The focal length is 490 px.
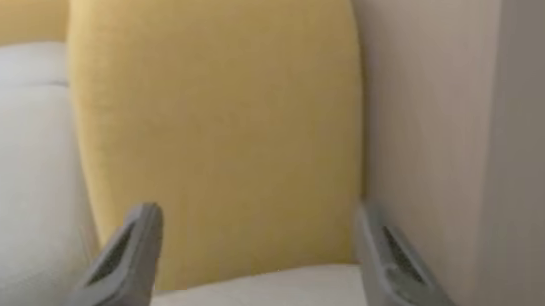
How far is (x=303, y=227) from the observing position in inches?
22.46

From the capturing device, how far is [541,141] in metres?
0.435

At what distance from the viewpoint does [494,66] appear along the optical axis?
15.54 inches

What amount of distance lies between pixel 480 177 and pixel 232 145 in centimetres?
23.3

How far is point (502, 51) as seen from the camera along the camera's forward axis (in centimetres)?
39.2

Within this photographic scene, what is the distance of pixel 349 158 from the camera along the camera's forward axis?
0.565 m

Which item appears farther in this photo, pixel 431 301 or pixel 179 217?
pixel 179 217

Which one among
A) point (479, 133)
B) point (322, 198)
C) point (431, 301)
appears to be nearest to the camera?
point (431, 301)

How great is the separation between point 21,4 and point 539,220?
2.639 metres

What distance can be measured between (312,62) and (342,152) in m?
0.110

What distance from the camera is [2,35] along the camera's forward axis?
2486 mm

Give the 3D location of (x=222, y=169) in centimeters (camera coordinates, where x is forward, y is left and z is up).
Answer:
(50.9, 5.2, -1.8)

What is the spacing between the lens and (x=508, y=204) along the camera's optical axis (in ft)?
1.460

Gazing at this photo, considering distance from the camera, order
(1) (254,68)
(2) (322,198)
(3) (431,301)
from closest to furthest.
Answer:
1. (3) (431,301)
2. (1) (254,68)
3. (2) (322,198)

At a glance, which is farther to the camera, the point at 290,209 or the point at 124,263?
the point at 290,209

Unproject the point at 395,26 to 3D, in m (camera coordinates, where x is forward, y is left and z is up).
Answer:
(0.497, -0.120, 0.124)

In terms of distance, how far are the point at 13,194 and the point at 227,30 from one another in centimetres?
44.5

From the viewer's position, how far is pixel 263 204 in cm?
54.0

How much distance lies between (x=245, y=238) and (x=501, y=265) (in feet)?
0.846

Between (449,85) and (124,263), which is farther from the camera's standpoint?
(449,85)

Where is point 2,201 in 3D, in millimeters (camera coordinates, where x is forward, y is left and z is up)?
(682, 384, -69)

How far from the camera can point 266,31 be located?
1.589 ft

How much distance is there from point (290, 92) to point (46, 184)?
0.458m
